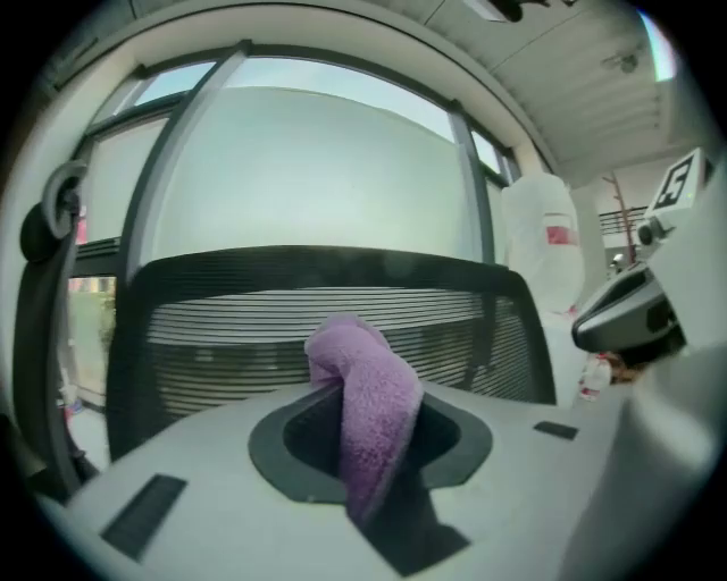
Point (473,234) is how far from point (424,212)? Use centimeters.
43.2

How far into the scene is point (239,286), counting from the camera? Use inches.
4.9

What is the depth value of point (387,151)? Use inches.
29.3

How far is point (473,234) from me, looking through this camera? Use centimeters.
98.9

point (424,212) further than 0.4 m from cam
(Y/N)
Y.

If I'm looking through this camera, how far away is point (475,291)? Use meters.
0.195

